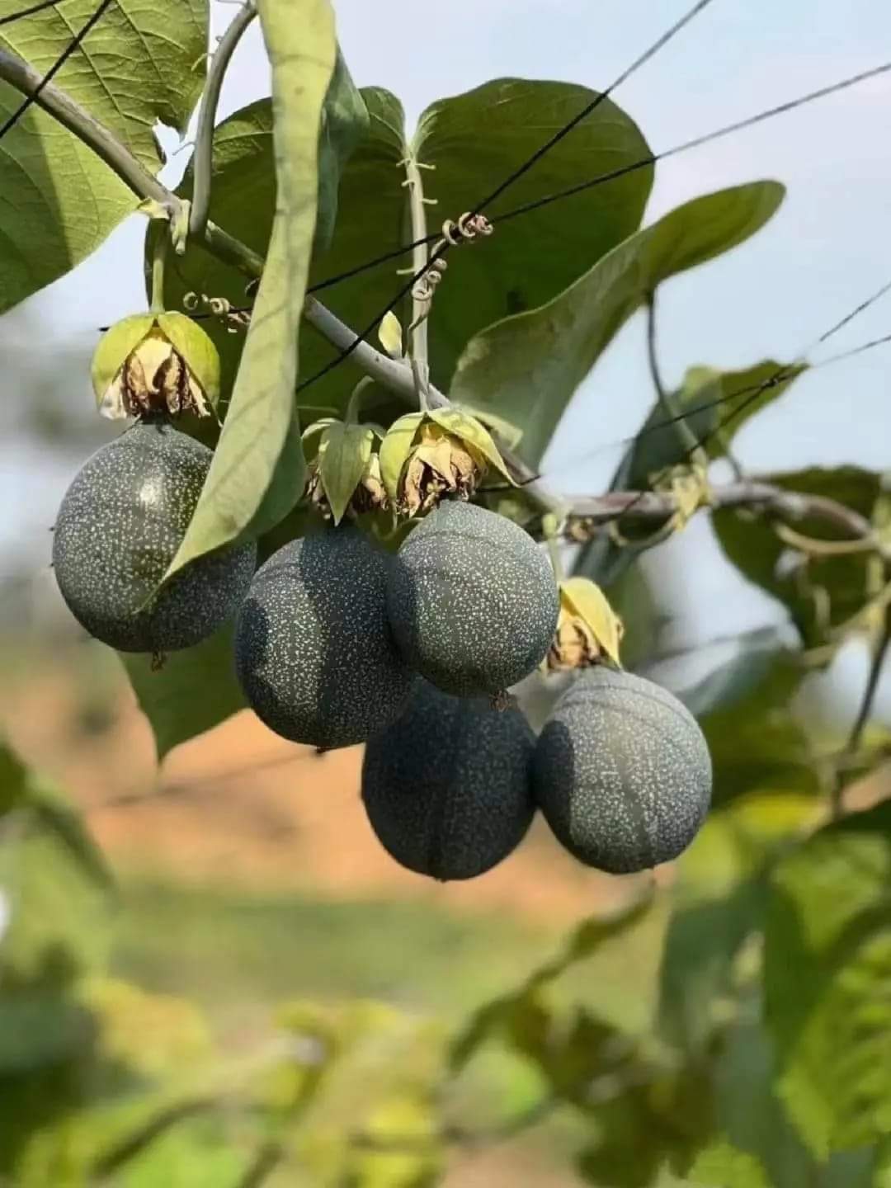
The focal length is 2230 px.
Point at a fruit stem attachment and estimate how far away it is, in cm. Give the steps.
Pixel: (159, 267)
Edge pixels: (156, 313), (163, 223)
Size in pixels = √((163 − 156)² + (313 − 223)²) = 90 px
True size ≈ 2.4 cm
Depth = focal length × true size ÷ size in pixels = 2230 × 2.4 ÷ 90 = 59.5 cm
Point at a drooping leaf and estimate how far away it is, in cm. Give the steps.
Pixel: (598, 313)
Edge pixels: (479, 405), (776, 182)
Size in pixels = √((776 − 479)² + (405 − 182)²) = 371 px
True size ≈ 12.3 cm
Depth = focal length × true size ÷ size in pixels = 2230 × 12.3 ÷ 371 = 73.9 cm
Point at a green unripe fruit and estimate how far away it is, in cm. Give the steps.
Pixel: (143, 547)
Edge pixels: (126, 432), (162, 651)
Size in pixels = √((162 − 126)² + (651 − 432)²) = 222 px
True size ≈ 5.7 cm
Depth = focal length × true size ÷ size in pixels = 2230 × 5.7 ÷ 222 = 57.3 cm
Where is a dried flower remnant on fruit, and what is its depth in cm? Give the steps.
Pixel: (436, 459)
Edge pixels: (381, 479), (492, 439)
Size in pixels = √((492 − 381)² + (479 − 439)²) = 118 px
True size ≈ 3.2 cm
Depth = focal length × true size ÷ size in pixels = 2230 × 3.2 ÷ 118 = 60.5 cm
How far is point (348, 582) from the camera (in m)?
0.61
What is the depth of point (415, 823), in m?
0.70
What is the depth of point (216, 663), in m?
0.83
